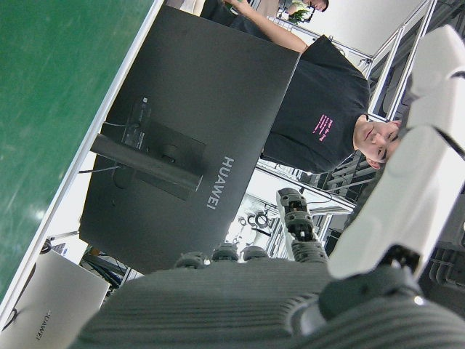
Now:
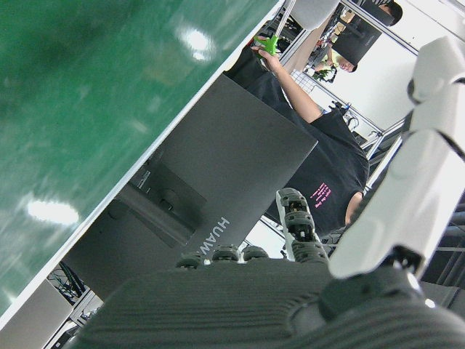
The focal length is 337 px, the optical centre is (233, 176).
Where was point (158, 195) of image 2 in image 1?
[158, 152]
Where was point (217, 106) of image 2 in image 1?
[192, 46]
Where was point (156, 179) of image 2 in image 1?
[152, 138]
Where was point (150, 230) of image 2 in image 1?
[159, 189]
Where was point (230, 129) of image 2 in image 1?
[211, 66]
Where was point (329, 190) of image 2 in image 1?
[330, 120]
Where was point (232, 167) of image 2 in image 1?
[223, 104]
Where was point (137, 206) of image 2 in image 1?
[139, 165]
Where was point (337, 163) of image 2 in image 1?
[331, 91]
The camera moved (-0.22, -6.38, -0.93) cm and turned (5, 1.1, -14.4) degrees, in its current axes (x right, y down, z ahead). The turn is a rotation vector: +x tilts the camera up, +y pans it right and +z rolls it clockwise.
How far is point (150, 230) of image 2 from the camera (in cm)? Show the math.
Same point in image 1: (159, 189)
Lens distortion: small
Without the rotation = (159, 189) rotated by (-5, -1.1, 14.4) degrees = (147, 199)
Shift in y = 199 - 230 = -31 px
Pixels from centre = 199 - 176 = 23 px
Depth = (focal length × move down - pixels from centre × move ahead) / shift = (337 × (-6.38) - 23 × (-0.93)) / (-31) = (-2150.06 - (-21.39)) / (-31) = -2128.67 / (-31) = 68.7 cm
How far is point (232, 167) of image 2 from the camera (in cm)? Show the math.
Same point in image 1: (223, 104)
Lens distortion: small
Without the rotation = (223, 104) rotated by (-5, -1.1, 14.4) degrees = (231, 133)
Shift in y = 133 - 167 = -34 px
Pixels from centre = 133 - 176 = -43 px
Depth = (focal length × move down - pixels from centre × move ahead) / shift = (337 × (-6.38) - (-43) × (-0.93)) / (-34) = (-2150.06 - 39.99) / (-34) = -2190.05 / (-34) = 64.4 cm
